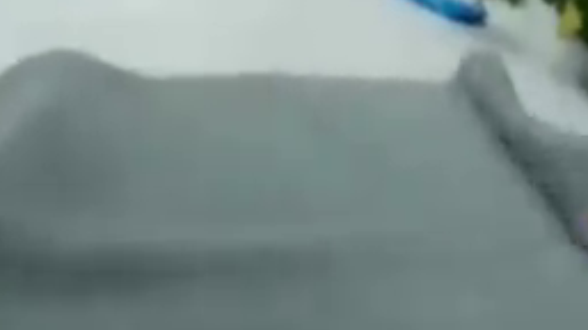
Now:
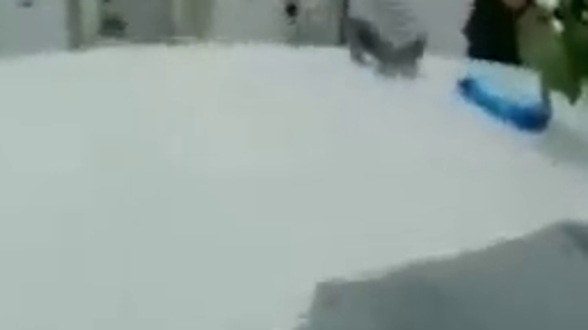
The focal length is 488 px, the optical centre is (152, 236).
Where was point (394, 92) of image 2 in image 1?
out of view
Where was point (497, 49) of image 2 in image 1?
out of view
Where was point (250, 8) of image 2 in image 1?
out of view
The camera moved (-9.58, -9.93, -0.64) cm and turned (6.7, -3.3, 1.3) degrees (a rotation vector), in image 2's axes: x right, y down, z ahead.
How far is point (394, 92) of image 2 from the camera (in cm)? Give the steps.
In image 1: out of view, so can't triangulate
Depth by eye ~ 76.7 cm
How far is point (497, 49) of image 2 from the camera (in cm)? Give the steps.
In image 1: out of view, so can't triangulate
Depth by eye ~ 117.4 cm
